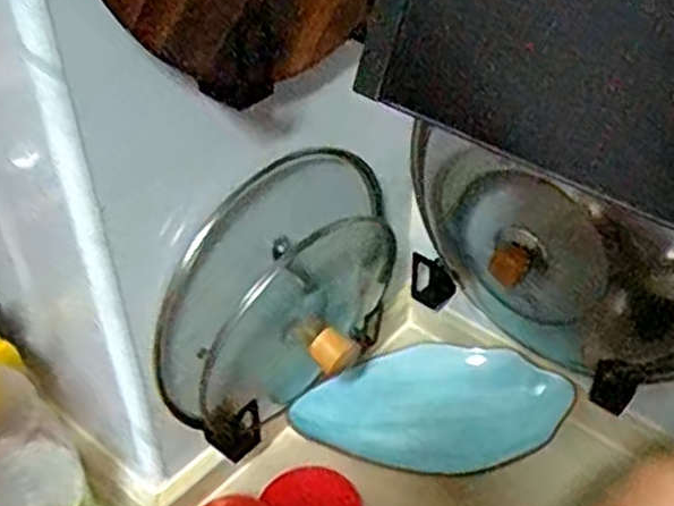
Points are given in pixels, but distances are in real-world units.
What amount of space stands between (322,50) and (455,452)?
0.42 meters

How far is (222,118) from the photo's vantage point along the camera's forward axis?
0.61 metres

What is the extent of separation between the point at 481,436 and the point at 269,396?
0.22 meters

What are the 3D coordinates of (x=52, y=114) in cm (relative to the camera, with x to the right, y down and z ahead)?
(-17.7, -8.7, 51.4)

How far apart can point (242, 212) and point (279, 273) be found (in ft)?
0.19

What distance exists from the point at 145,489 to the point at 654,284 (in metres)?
0.50

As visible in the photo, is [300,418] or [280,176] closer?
[280,176]

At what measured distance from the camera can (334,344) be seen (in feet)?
2.43

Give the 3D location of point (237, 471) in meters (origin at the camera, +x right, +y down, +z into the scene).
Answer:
(-0.095, 0.210, 0.777)

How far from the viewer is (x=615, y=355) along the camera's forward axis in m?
0.74

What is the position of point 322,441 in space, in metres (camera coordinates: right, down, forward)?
(-0.014, 0.190, 0.803)

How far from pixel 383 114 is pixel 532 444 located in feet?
1.21

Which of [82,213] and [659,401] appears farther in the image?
[659,401]

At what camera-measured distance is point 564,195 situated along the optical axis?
2.209 feet

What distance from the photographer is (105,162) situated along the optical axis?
0.56 meters

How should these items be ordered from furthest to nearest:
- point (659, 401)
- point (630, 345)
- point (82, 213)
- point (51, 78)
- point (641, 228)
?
1. point (659, 401)
2. point (630, 345)
3. point (641, 228)
4. point (82, 213)
5. point (51, 78)

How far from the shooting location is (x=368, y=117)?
0.74 meters

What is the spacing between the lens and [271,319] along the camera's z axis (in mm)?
710

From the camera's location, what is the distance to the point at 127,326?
0.66 metres

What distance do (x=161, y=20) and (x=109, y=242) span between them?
165mm

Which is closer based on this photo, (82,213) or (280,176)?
(82,213)

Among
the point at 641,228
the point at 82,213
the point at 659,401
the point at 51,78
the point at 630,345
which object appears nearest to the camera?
the point at 51,78

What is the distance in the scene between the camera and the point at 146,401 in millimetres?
714
